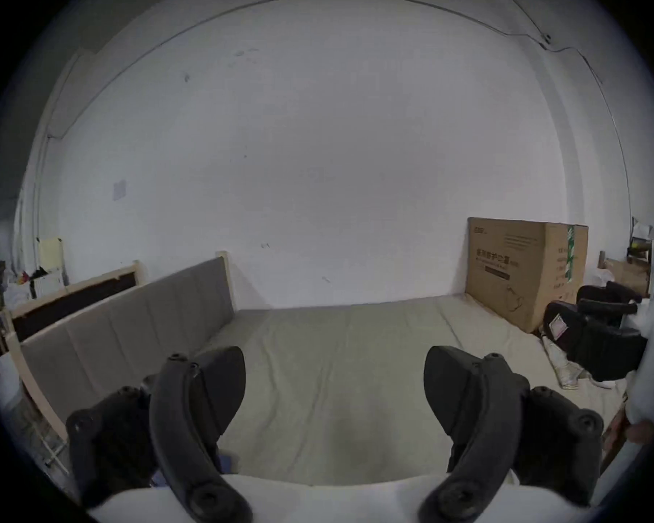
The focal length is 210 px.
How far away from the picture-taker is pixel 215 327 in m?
0.929

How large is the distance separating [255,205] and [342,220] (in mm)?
507

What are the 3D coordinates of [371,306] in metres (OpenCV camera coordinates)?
(0.256, 0.257, 1.144)

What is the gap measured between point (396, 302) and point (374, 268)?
0.802ft

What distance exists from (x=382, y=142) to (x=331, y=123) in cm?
30.7

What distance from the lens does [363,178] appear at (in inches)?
41.80

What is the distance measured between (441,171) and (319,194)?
0.740 metres

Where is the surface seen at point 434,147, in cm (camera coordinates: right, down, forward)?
(63.6, -68.0, 99.6)

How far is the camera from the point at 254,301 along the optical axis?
1.214m

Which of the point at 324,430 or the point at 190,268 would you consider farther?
the point at 190,268

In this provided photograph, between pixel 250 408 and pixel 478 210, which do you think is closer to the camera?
pixel 250 408

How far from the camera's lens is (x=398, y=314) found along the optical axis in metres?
1.009

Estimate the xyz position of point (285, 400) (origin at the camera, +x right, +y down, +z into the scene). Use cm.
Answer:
(-12.4, 40.6, 50.7)

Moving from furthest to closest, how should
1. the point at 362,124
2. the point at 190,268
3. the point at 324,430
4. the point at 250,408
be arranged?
1. the point at 362,124
2. the point at 190,268
3. the point at 250,408
4. the point at 324,430

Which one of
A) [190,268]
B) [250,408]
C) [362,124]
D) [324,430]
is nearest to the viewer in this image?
[324,430]

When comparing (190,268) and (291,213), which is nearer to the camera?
(190,268)

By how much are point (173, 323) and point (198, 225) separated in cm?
71.5

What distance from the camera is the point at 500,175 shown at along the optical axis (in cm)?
98.2

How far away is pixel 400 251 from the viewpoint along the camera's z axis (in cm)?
113.4

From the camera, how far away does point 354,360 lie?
685mm

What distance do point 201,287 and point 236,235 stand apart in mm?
397

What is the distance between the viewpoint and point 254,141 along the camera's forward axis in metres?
1.034

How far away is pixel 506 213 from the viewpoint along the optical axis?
101.3cm
